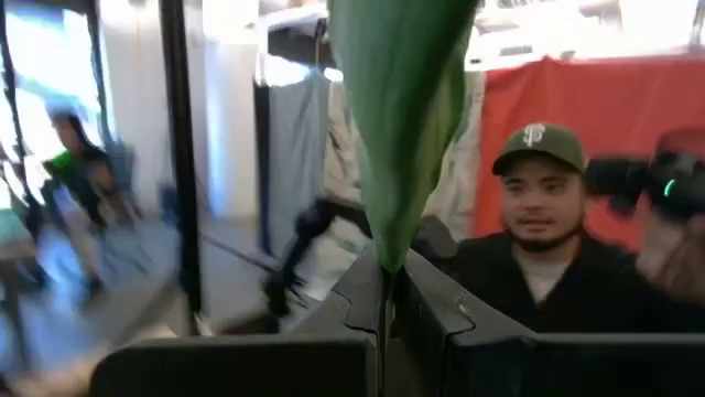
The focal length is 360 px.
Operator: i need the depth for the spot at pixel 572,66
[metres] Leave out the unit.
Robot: 2.16
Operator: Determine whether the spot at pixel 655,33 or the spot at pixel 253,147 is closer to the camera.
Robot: spot at pixel 655,33
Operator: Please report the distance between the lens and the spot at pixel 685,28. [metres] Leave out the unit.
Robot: 2.16
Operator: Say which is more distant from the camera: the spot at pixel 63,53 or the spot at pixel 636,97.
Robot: spot at pixel 63,53
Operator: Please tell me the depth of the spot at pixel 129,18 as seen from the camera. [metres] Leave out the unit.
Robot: 3.27
